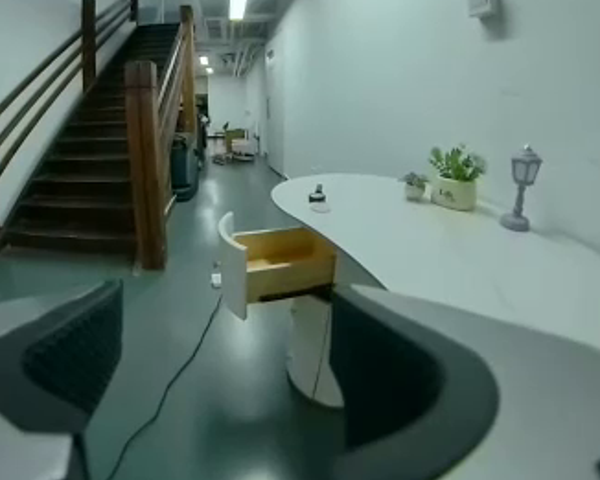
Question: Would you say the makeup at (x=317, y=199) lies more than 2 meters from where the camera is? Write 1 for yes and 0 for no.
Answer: 0

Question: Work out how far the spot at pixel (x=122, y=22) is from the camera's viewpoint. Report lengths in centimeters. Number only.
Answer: 311.8

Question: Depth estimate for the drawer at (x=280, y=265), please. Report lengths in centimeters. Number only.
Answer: 76.1

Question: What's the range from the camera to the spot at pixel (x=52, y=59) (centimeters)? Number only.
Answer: 173.4

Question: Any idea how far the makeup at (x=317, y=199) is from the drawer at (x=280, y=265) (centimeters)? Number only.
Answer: 21.5

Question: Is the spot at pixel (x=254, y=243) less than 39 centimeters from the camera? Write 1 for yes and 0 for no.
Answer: 0

